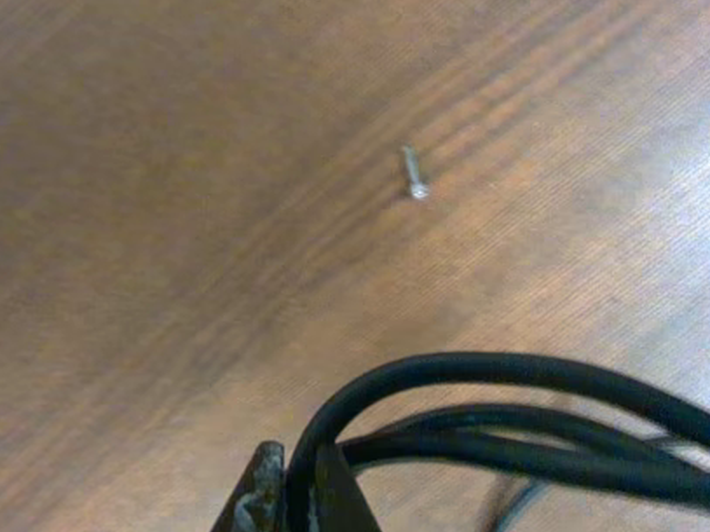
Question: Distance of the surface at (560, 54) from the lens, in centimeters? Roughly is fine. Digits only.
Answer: 25

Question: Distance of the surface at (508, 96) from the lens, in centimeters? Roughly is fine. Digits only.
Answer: 25

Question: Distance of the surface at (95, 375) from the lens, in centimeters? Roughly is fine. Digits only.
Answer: 25

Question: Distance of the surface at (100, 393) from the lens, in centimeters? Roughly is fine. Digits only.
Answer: 25

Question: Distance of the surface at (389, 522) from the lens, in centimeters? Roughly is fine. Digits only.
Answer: 25

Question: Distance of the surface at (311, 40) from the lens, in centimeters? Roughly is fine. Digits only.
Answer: 25

